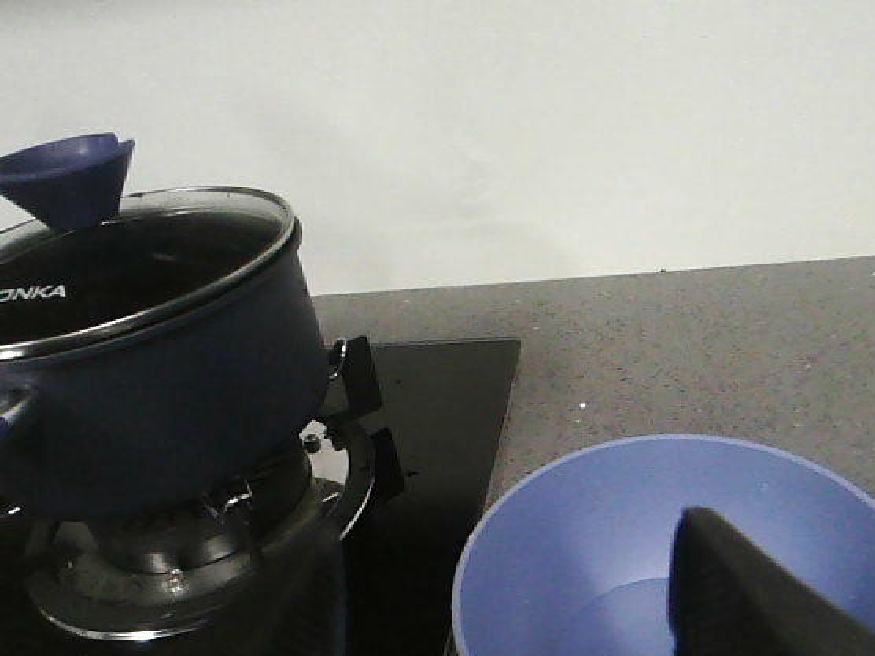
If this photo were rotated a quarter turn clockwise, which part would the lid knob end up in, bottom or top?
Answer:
Top
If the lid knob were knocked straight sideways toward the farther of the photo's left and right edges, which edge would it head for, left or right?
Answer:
Right
